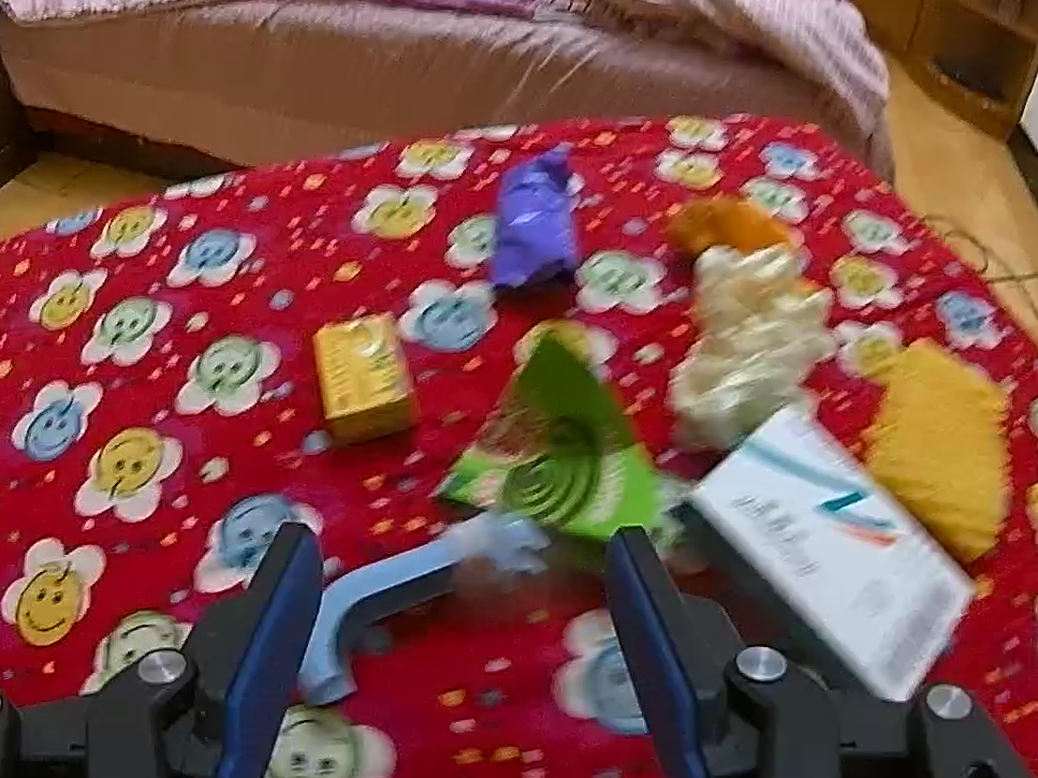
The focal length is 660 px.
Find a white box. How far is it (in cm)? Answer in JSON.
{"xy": [799, 510], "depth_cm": 16.5}
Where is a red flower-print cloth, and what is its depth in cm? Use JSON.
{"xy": [94, 437], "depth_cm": 21.2}
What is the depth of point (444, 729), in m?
0.152
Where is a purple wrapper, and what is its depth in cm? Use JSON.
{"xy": [536, 219], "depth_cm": 26.2}
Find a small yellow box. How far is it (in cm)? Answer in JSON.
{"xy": [363, 369], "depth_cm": 21.2}
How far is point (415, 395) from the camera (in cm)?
22.6
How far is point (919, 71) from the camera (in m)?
1.990
